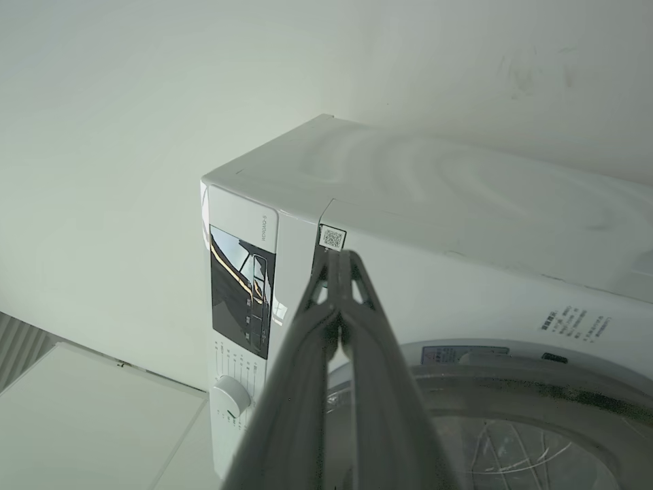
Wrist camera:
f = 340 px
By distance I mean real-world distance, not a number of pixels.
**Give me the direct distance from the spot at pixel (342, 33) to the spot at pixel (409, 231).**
around 25.4 inches

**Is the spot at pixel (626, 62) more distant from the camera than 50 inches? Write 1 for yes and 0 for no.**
0

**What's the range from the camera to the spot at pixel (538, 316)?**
around 11.6 inches

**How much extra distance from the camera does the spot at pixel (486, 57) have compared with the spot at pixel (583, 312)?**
around 16.4 inches

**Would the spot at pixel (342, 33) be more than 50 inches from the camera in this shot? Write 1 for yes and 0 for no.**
0

